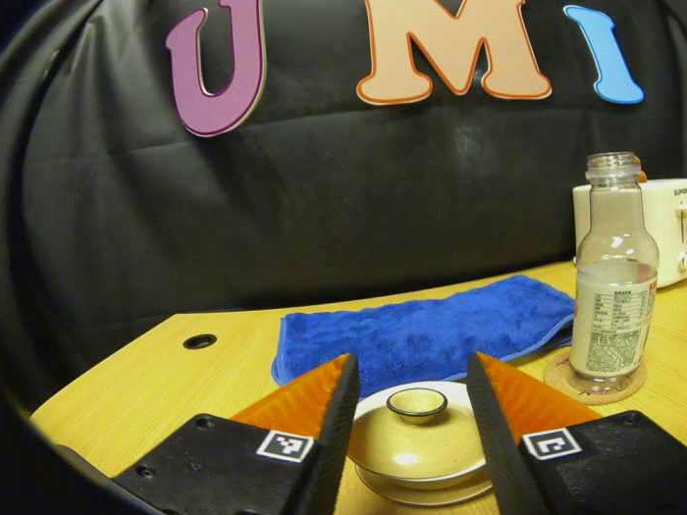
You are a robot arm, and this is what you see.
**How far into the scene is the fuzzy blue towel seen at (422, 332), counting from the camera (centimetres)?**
Approximately 29.0 cm.

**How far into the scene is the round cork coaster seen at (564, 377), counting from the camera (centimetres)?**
Approximately 18.8 cm.

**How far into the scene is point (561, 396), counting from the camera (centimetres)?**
Approximately 8.2 cm.

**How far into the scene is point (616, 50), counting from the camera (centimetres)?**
Approximately 32.3 cm.

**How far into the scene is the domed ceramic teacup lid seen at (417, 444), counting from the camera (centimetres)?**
Approximately 11.3 cm.

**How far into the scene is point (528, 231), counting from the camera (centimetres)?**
Approximately 46.6 cm.

